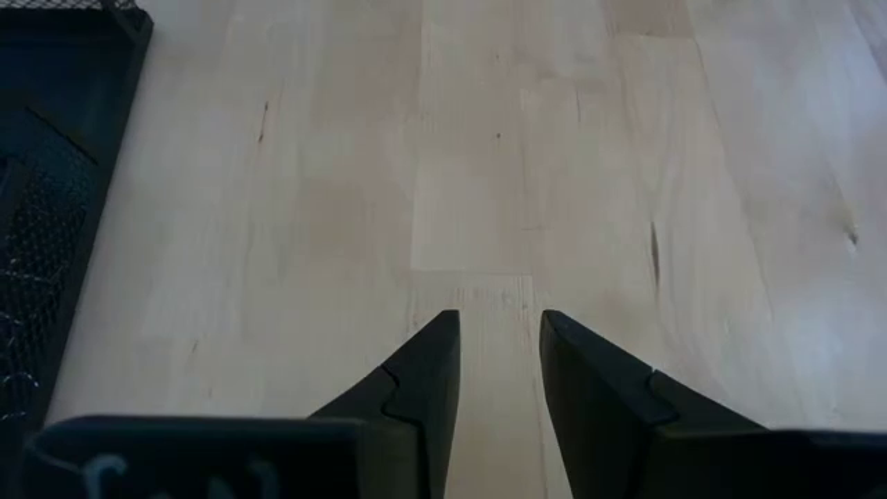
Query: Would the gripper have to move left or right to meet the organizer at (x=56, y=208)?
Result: From what I can see, left.
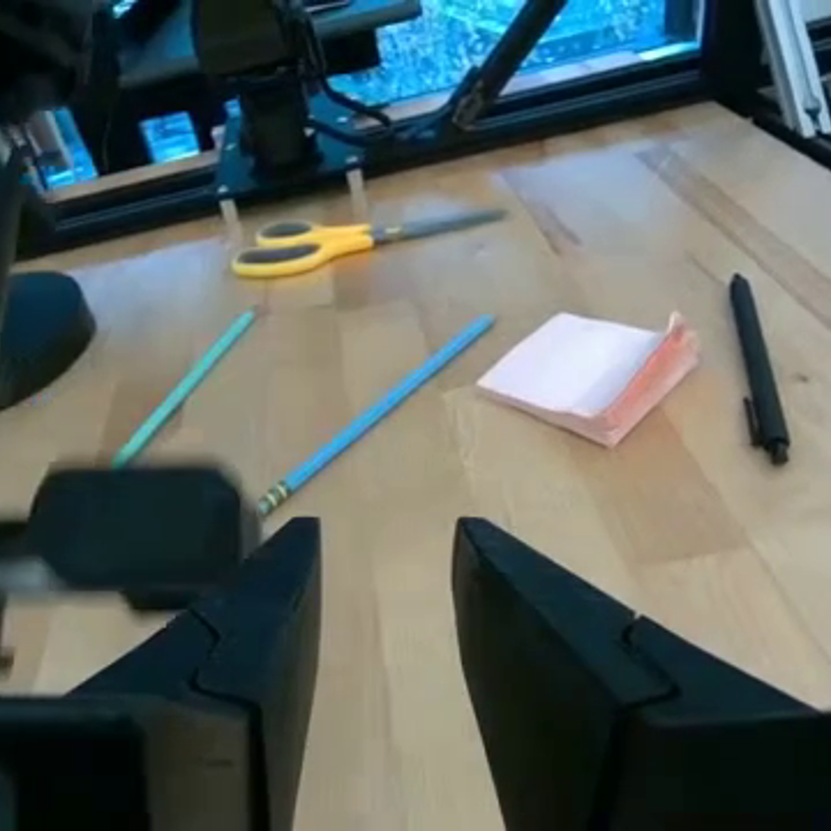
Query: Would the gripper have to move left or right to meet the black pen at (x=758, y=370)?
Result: From what I can see, right.
